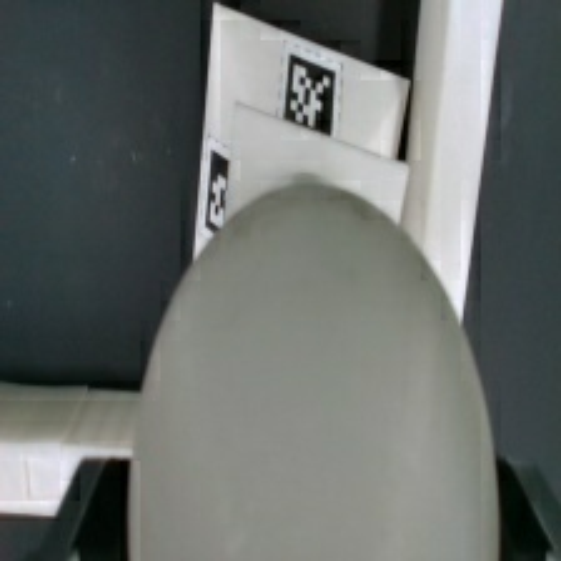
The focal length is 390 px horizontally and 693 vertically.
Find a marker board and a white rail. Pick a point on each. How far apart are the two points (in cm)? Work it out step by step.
Marker board: pixel (314, 63), depth ≈ 17.0 cm
White rail: pixel (457, 151), depth ≈ 16.0 cm
Offset across the image ≈ 6.1 cm
Depth offset = 17.0 - 16.0 = 1.0 cm
Distance = sqrt(offset across the image^2 + depth offset^2) = sqrt(6.1^2 + 1.0^2) = 6.2 cm
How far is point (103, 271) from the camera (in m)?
0.189
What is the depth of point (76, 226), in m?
0.185
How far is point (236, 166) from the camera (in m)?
0.165
